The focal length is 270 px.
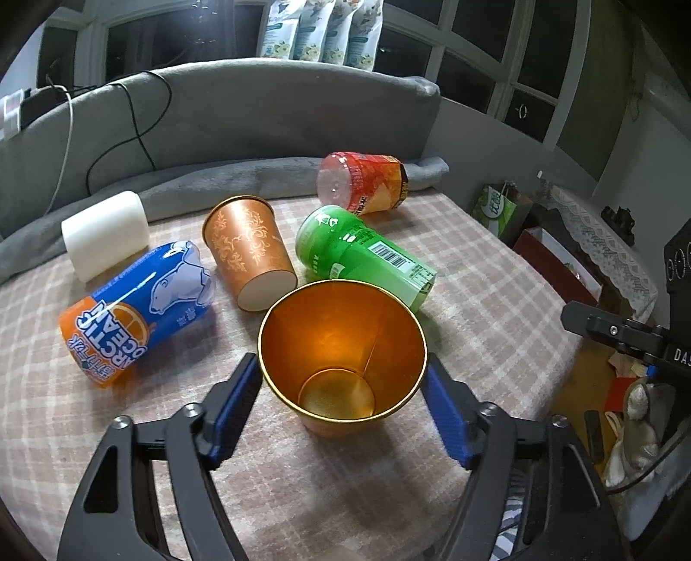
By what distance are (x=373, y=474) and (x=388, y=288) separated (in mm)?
131

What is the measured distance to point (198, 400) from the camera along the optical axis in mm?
152

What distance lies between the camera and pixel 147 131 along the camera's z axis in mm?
229

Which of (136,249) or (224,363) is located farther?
(136,249)

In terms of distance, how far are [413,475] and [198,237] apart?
0.31 m

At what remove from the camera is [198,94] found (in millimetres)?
233

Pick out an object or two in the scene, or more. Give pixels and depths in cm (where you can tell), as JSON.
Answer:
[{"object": "white cup", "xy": [106, 234]}, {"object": "red snack tub", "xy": [362, 181], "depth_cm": 28.4}, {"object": "green bottle", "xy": [367, 256], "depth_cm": 20.0}]

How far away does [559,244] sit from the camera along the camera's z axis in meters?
0.66

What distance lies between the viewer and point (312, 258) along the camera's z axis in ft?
0.73

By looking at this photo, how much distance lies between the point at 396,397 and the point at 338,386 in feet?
0.16

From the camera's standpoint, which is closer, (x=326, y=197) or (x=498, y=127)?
(x=326, y=197)

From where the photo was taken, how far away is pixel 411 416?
0.17 meters

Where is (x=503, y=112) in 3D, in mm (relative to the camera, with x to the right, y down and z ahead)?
(1161, -1249, 1326)

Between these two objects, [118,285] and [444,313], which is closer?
[118,285]

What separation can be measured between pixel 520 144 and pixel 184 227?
875 mm

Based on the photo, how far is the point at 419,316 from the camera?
0.24 m

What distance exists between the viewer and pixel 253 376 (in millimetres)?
101

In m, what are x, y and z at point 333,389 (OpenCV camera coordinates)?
(-0.004, 0.065, 0.162)
